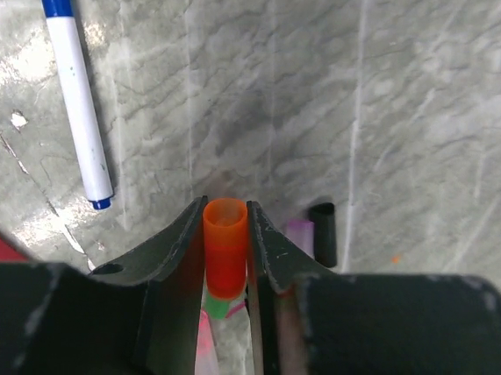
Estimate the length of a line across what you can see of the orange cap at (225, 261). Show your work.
Physical span ~ 3.9 cm
Opposite edges: (225, 198), (225, 299)
Apparent span = 299 - 198 = 101 px
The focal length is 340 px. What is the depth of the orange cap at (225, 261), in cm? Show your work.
Depth = focal length * physical span / apparent span = 340 * 3.9 / 101 = 13.1 cm
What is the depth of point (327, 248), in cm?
16.5
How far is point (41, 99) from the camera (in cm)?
12.8
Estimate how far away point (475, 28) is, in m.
0.156
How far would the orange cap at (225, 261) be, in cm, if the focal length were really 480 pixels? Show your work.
Depth = focal length * physical span / apparent span = 480 * 3.9 / 101 = 18.5 cm
